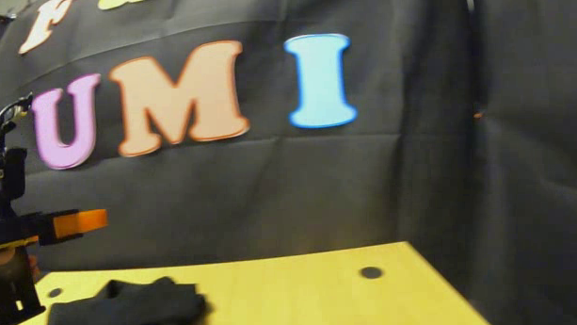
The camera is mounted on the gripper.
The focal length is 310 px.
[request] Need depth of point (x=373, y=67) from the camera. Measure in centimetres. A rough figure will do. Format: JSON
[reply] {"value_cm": 84}
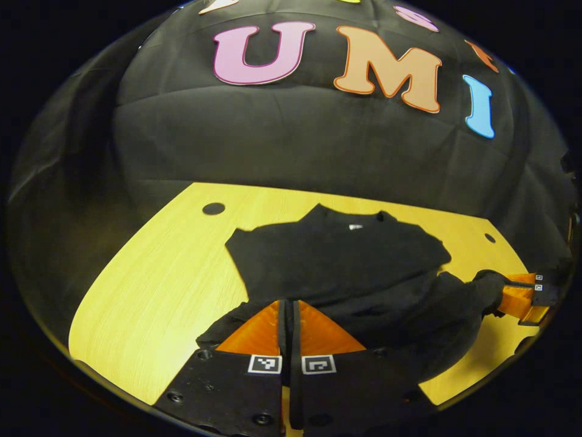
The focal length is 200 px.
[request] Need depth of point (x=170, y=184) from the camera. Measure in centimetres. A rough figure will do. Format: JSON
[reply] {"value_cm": 54}
